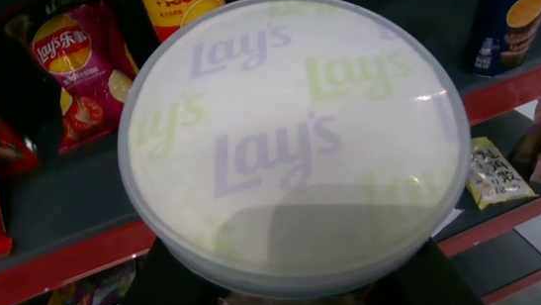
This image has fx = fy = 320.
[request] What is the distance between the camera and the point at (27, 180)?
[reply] ~0.425 metres
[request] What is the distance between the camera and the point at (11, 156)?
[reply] ~0.437 metres
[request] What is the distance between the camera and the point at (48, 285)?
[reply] ~0.329 metres
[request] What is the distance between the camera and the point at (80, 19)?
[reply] ~0.424 metres
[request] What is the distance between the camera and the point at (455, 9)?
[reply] ~0.557 metres
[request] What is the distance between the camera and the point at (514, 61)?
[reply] ~0.405 metres
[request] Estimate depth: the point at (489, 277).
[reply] ~1.021 metres
